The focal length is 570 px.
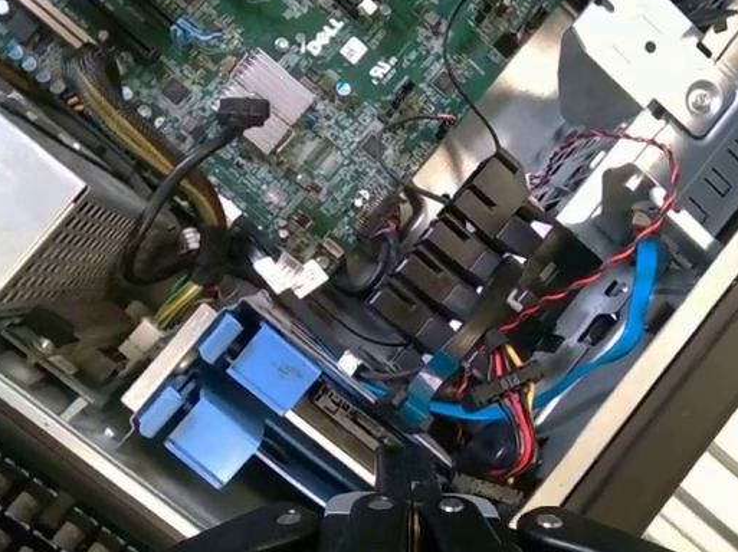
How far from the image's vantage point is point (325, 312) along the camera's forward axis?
341mm

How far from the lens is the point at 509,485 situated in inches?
7.65

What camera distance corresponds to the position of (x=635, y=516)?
0.657 feet

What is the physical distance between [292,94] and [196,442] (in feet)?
0.688

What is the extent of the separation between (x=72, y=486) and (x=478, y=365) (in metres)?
0.249

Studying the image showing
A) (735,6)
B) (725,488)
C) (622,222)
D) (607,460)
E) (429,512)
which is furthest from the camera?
(725,488)

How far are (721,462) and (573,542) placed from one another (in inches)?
15.25

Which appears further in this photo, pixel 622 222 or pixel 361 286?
pixel 361 286

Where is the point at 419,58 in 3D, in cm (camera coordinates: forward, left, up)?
(35.1, -3.0, 13.2)

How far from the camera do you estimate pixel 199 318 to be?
0.194 m

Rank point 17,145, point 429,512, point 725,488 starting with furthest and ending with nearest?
point 725,488 > point 17,145 > point 429,512

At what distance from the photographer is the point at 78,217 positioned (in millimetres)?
190

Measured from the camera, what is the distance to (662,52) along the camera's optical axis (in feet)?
0.928

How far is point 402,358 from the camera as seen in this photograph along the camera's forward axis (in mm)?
273

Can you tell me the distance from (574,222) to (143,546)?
0.302 m

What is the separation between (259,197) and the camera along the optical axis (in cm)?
33.5

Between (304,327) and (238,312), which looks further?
(304,327)

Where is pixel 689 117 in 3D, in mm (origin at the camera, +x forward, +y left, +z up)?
(284, -158, 78)

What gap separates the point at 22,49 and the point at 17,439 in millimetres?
222

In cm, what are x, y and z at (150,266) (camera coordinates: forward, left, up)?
(29.7, 11.5, 0.5)

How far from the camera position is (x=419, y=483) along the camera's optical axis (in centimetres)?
12.2

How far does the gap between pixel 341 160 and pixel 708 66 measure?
0.196 meters
